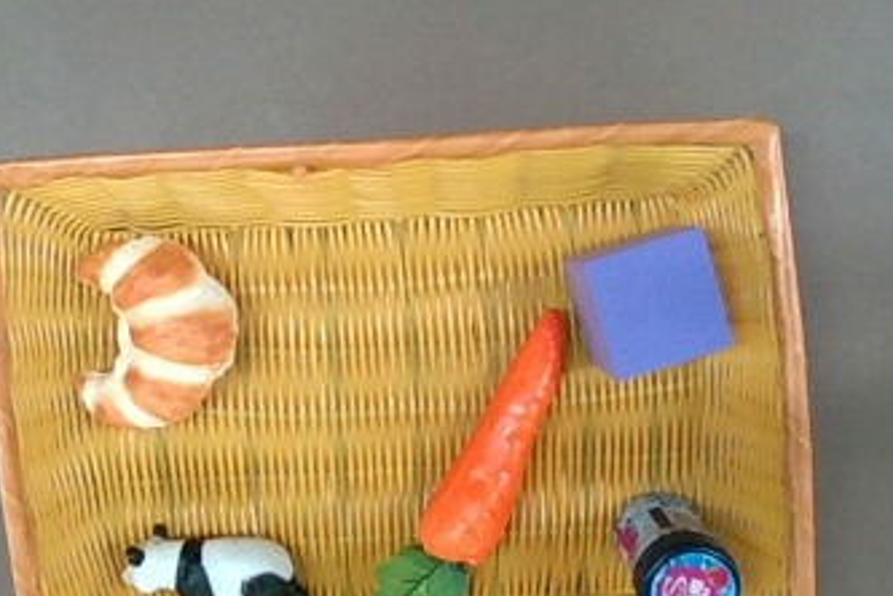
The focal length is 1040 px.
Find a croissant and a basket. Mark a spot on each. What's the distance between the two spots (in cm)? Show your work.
Croissant: pixel (178, 318), depth ≈ 51.5 cm
Basket: pixel (392, 269), depth ≈ 56.2 cm
Offset in the image plane ≈ 10.8 cm
Depth offset = 56.2 − 51.5 = 4.7 cm
Total distance = √(offset in the image plane² + depth offset²) = √(10.8² + 4.7²) = 11.8 cm
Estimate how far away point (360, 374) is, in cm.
56.6
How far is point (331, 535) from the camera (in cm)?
57.4
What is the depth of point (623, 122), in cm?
55.9
